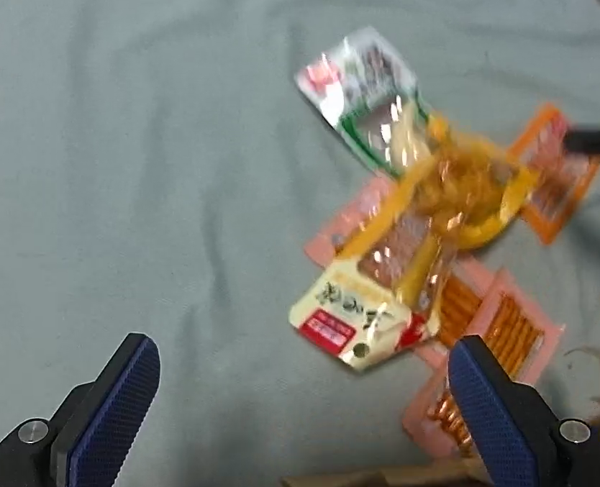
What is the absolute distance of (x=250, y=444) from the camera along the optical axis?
0.600 ft

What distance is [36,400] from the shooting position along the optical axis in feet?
0.56

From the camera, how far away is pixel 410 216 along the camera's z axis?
21.2cm

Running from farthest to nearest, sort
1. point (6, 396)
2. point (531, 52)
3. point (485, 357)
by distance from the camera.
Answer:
point (531, 52) > point (6, 396) > point (485, 357)

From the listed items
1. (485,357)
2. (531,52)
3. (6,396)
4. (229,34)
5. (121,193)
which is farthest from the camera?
(531,52)

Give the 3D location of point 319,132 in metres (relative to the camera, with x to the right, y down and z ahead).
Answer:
(0.011, -0.064, 0.250)

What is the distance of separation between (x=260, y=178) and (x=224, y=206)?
0.083 feet

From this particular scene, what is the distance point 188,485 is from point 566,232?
0.850 ft

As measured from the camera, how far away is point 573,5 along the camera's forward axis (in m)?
0.37

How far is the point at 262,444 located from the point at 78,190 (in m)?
0.16

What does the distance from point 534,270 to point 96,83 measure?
0.29 metres

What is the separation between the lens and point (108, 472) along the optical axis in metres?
0.08

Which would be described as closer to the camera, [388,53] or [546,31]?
[388,53]

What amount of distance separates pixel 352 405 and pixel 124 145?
17.9cm

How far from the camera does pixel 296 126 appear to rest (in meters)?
0.25

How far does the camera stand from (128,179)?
8.69 inches

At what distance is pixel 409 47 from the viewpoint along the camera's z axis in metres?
0.29

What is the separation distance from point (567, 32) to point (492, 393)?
411 mm

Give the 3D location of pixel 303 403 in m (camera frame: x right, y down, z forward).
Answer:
(0.001, 0.073, 0.193)

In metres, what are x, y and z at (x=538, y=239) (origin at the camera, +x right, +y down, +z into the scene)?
(0.146, -0.001, 0.244)

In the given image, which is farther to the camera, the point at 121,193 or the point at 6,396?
the point at 121,193

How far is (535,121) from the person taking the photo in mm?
281

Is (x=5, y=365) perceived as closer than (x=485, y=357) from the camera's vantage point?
No
